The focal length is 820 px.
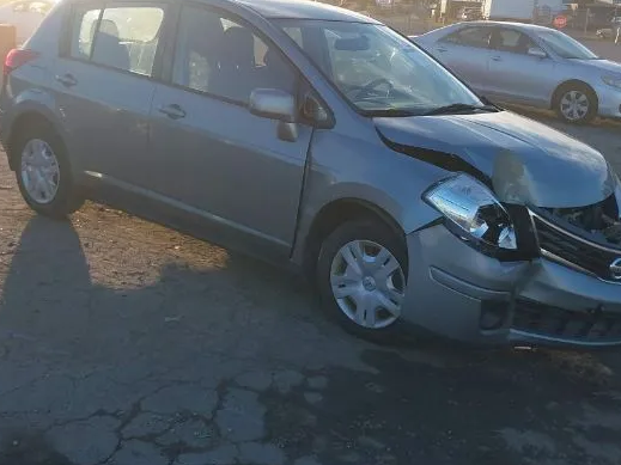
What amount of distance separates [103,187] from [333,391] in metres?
2.54

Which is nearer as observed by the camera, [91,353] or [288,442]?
[288,442]

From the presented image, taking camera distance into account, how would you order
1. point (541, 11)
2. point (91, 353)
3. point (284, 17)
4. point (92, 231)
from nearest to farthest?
point (91, 353), point (284, 17), point (92, 231), point (541, 11)

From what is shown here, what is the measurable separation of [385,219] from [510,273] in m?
0.69

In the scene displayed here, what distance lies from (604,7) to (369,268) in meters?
76.4

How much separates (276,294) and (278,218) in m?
0.64

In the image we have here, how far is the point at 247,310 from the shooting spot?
4.84 m

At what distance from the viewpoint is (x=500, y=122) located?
484cm

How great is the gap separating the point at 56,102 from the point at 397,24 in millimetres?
39890

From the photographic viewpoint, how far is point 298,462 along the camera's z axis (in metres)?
3.33

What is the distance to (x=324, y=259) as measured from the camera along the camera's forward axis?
4.49 metres

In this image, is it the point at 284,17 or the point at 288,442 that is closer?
the point at 288,442

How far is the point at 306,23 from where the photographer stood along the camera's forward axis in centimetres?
508

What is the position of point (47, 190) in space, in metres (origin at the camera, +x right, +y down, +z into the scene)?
(-1.98, -0.32, 6.11)

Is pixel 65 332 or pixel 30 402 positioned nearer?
pixel 30 402

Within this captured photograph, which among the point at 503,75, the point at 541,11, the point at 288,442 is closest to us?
the point at 288,442

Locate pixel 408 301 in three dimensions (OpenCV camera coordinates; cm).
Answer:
(49, 35, 408)

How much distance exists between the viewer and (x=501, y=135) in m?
4.52

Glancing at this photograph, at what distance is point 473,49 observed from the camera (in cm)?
1380

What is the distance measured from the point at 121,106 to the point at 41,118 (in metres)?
0.94

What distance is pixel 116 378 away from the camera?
3.92 metres

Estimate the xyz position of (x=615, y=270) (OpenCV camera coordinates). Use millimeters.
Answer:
(1483, 186, 3994)

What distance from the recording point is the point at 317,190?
175 inches
